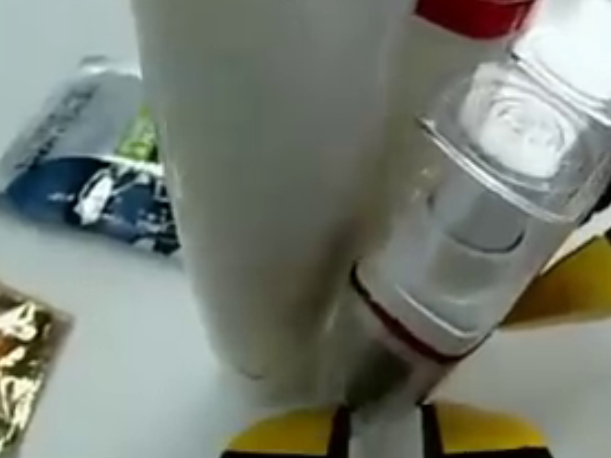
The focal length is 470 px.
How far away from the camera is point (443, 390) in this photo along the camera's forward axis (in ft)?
0.52

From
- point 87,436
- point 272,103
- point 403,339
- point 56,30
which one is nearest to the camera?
point 272,103

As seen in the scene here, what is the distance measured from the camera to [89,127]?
21.3 centimetres

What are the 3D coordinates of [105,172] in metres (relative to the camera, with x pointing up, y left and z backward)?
(0.024, 0.091, -0.198)

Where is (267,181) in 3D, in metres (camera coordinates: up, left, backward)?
(0.007, 0.006, -0.070)

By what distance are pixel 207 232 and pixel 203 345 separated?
0.09 m

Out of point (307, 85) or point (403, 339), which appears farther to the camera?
point (403, 339)

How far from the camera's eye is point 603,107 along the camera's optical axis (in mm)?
64

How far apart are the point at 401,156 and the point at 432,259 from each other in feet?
0.06

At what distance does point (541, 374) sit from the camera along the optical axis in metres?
0.16

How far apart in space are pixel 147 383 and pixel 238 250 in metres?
0.09

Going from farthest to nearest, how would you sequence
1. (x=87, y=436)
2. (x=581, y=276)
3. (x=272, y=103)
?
(x=87, y=436), (x=581, y=276), (x=272, y=103)

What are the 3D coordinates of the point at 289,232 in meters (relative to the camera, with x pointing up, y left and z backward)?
(-0.001, 0.003, -0.080)

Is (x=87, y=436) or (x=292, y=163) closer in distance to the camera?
(x=292, y=163)

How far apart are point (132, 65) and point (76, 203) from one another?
103 mm

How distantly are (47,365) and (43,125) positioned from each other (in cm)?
12.7

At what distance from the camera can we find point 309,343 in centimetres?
11.3

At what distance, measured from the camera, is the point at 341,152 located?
7.2cm

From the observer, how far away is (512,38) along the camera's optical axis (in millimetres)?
79

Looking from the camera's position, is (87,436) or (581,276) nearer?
(581,276)

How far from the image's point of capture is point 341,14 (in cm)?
5.4

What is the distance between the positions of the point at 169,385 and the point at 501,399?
0.388 ft

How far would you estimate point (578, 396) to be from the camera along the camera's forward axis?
0.16 metres
